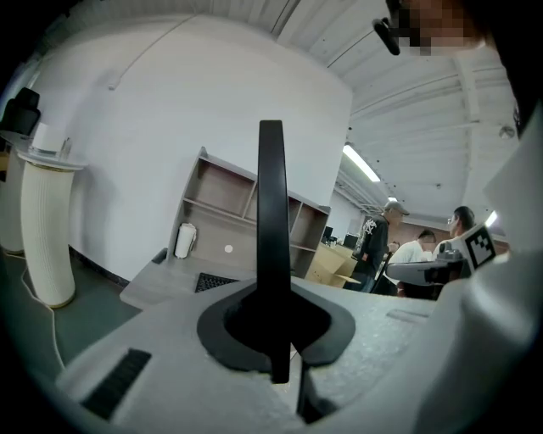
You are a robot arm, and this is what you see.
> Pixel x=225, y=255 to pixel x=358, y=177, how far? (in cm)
About 370.6 cm, straight-line.
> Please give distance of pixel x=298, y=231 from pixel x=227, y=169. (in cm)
My estimate is 64.3 cm.
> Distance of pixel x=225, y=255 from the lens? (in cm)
It's about 76.9 cm away.
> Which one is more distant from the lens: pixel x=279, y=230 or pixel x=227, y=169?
Pixel x=227, y=169, by depth.
